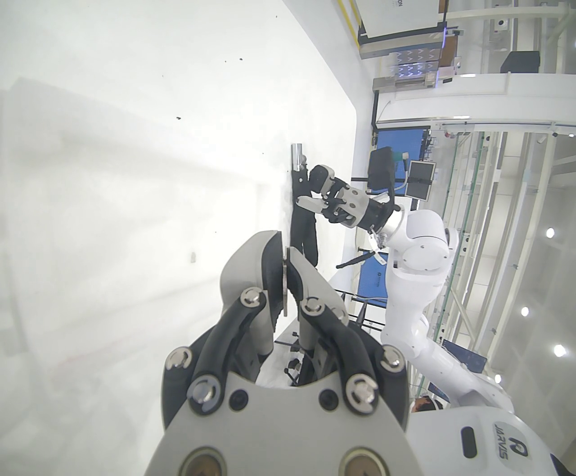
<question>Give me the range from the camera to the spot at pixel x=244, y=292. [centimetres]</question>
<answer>9.1 centimetres</answer>
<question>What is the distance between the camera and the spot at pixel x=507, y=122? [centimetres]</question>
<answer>281.2 centimetres</answer>
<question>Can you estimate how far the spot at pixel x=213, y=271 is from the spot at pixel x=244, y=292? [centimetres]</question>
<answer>17.2 centimetres</answer>
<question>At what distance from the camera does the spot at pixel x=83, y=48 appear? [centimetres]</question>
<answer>12.7 centimetres</answer>
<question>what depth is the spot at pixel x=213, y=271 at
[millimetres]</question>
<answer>251 millimetres</answer>
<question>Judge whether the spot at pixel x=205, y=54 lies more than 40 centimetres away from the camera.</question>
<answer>no</answer>
